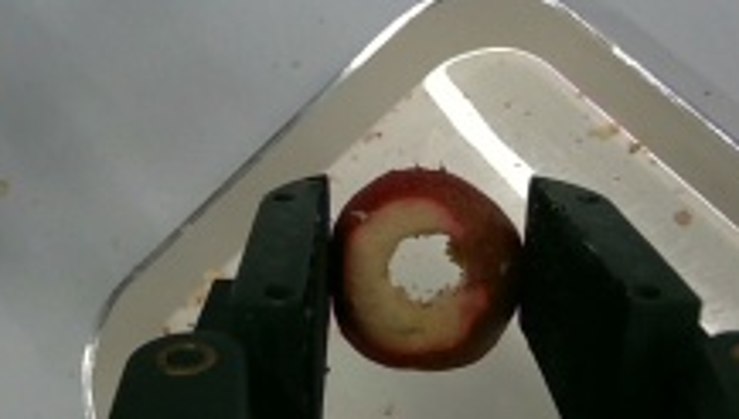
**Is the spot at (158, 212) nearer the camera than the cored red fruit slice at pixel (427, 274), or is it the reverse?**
That would be the cored red fruit slice at pixel (427, 274).

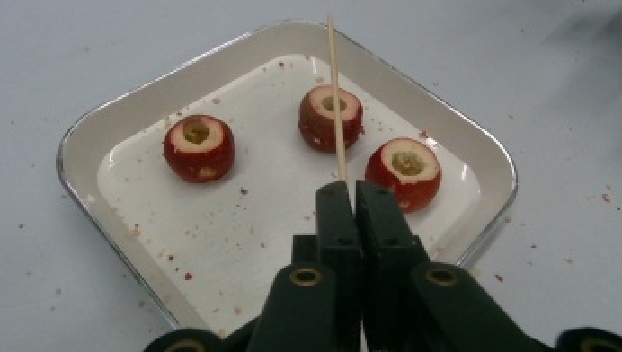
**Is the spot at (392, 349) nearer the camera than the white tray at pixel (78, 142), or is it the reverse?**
That would be the spot at (392, 349).

